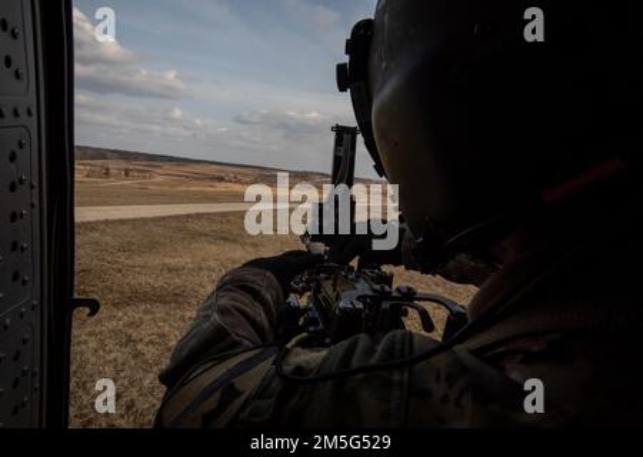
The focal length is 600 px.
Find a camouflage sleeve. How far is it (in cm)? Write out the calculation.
Pixel: (229, 322)
Edges: (162, 382), (276, 279)
Size in pixels = sqrt((276 - 162)^2 + (382 - 279)^2) = 154 px
Physical size ≈ 19.0 cm
Depth = focal length * physical size / size in pixels = 600 * 19.0 / 154 = 74.0 cm
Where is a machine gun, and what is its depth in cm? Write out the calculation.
Pixel: (350, 286)
Edges: (333, 129), (376, 337)
Size in pixels = sqrt((376 - 333)^2 + (337 - 129)^2) = 212 px
Physical size ≈ 37.8 cm
Depth = focal length * physical size / size in pixels = 600 * 37.8 / 212 = 107.0 cm
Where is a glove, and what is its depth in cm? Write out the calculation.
Pixel: (286, 266)
Edges: (245, 266), (323, 259)
Size in pixels = sqrt((323 - 245)^2 + (266 - 259)^2) = 78 px
Physical size ≈ 12.6 cm
Depth = focal length * physical size / size in pixels = 600 * 12.6 / 78 = 96.9 cm
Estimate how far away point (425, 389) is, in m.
0.552
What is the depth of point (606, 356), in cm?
52.0
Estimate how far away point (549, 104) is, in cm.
60.4
